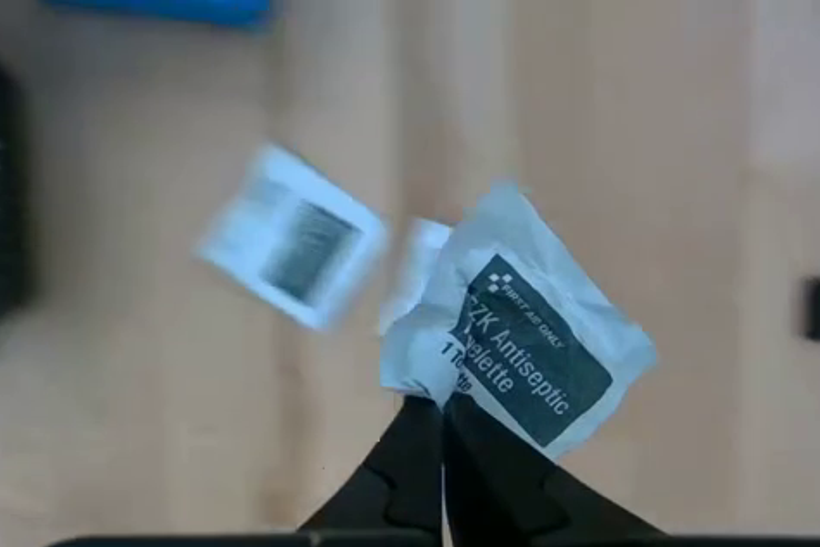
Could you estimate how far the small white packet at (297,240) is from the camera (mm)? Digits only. 217
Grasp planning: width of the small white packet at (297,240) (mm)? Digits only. 58
